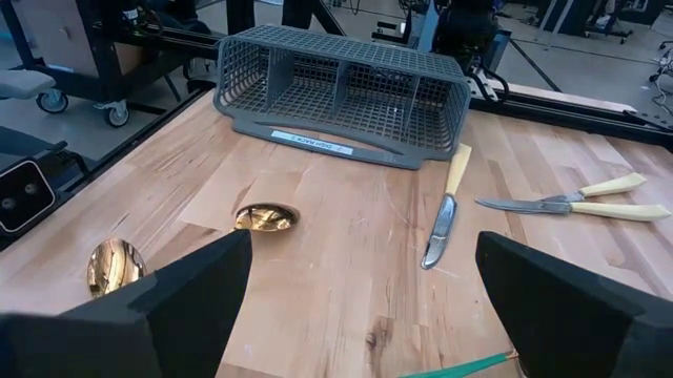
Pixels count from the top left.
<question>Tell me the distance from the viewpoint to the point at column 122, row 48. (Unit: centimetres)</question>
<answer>160.2 centimetres</answer>
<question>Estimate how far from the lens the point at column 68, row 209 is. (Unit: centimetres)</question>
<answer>28.4 centimetres</answer>
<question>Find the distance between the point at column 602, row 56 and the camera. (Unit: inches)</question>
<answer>156.5 inches</answer>
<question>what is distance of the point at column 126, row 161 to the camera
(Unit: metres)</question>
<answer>0.345 metres</answer>
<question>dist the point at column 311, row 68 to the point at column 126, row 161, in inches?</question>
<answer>12.9 inches</answer>
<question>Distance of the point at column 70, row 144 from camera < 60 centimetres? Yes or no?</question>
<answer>No</answer>
